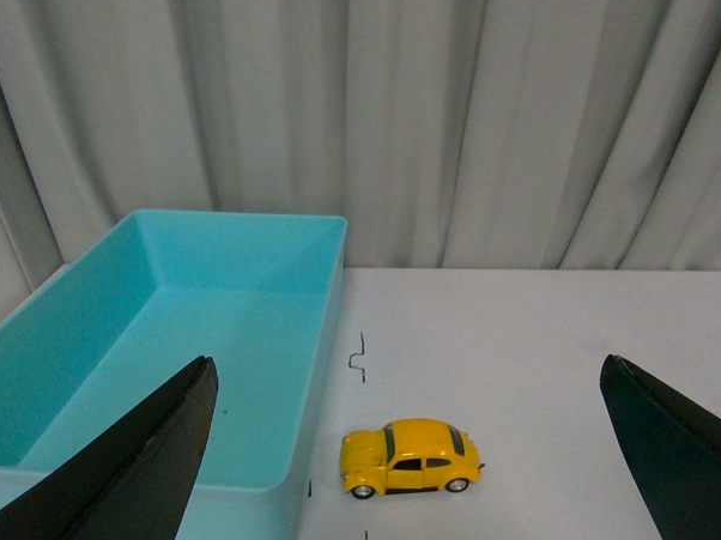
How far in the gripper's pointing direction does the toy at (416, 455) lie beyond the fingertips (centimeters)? 14.5cm
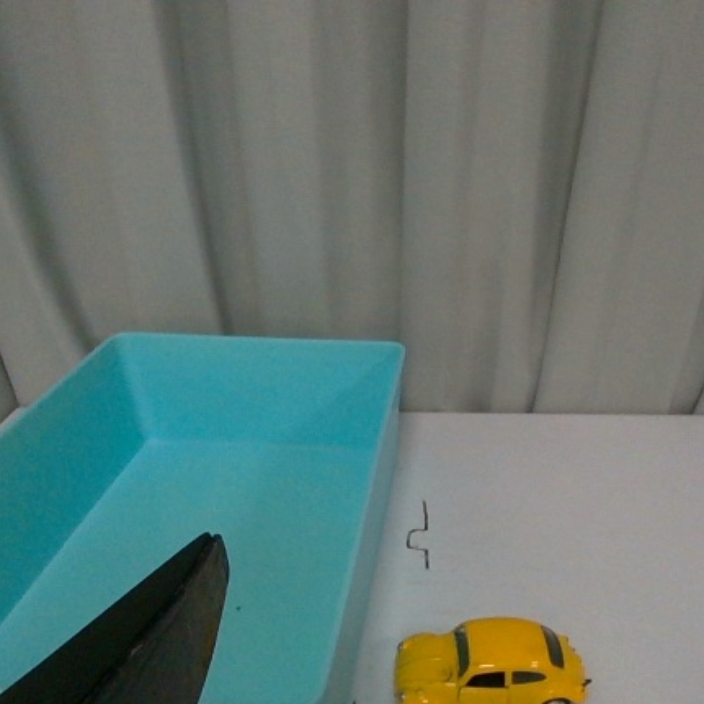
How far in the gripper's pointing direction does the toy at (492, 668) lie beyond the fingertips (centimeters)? 14.5cm
